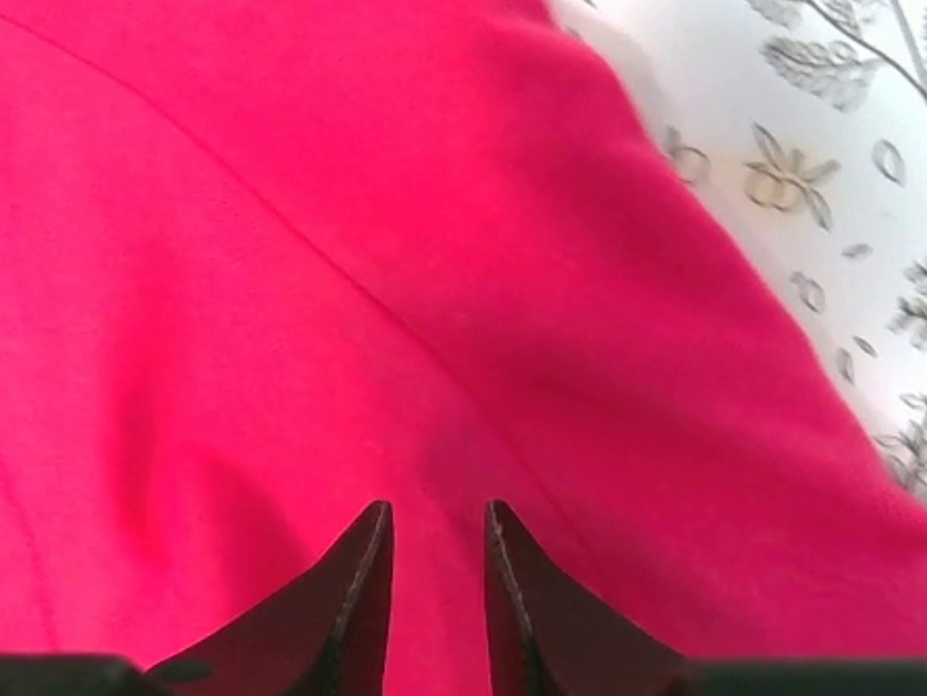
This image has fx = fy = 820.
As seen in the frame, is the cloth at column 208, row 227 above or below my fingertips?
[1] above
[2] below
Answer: [1] above
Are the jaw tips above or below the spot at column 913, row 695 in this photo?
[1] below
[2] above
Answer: [2] above
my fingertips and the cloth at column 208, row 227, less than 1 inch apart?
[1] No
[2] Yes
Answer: [1] No
